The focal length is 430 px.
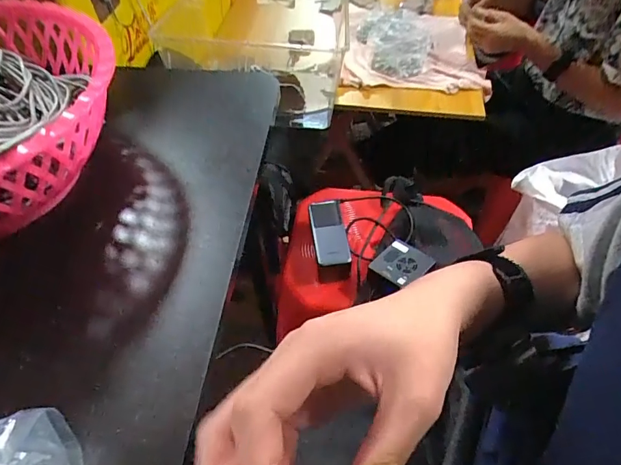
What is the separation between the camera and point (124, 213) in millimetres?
411

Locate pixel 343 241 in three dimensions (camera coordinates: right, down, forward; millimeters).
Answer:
(54, 15, 690)

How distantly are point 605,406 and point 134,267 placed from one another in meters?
0.334

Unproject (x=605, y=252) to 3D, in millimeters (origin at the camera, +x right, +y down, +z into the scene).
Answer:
(205, 14, 291)

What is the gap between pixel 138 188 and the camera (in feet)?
1.415

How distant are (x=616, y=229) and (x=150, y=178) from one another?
1.338ft

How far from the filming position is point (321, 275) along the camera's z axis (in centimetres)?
67.1

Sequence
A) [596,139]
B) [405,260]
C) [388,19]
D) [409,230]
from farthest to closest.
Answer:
[596,139]
[388,19]
[409,230]
[405,260]

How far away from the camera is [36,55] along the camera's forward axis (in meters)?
0.479

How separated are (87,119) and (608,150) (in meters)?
1.031

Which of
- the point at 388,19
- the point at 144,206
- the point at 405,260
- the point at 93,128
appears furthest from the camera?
the point at 388,19

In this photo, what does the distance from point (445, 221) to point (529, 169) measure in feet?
1.192

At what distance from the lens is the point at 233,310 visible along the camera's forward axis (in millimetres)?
1033

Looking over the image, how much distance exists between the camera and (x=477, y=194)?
133.2 cm

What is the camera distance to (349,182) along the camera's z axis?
4.319 feet

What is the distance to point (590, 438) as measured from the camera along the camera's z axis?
0.197m

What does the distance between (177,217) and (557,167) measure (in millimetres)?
895

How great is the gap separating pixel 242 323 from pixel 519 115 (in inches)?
36.76

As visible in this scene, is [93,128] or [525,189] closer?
[93,128]

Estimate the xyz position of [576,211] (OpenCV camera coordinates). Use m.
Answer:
(0.220, -0.017, 0.347)

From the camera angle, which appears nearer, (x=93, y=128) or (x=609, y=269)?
(x=609, y=269)

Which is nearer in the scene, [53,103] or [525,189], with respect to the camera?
[53,103]

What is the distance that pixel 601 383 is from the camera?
19.9 cm
